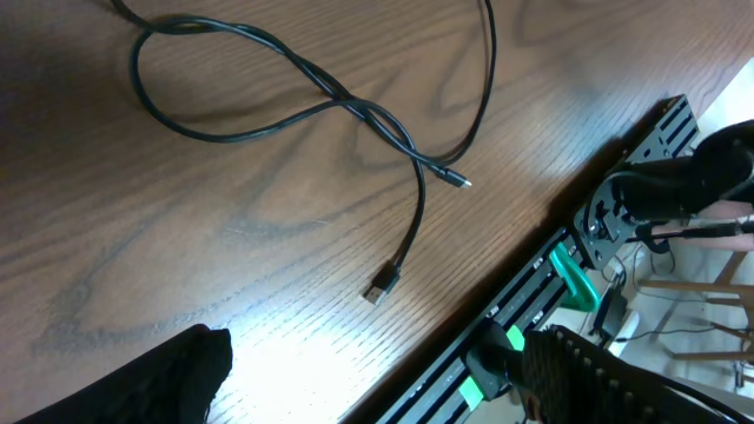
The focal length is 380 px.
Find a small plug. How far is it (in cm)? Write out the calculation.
Position in the image: (385, 278)
Opposite edges: (370, 300), (395, 266)
Apparent span = sqrt((395 - 370)^2 + (300 - 266)^2) = 42 px
Real span: about 3.3 cm
Distance from the camera = focal length * real span / apparent span = 380 * 3.3 / 42 = 29.9 cm
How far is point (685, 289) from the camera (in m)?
1.925
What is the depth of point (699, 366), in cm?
206.4
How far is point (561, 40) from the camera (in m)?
0.427
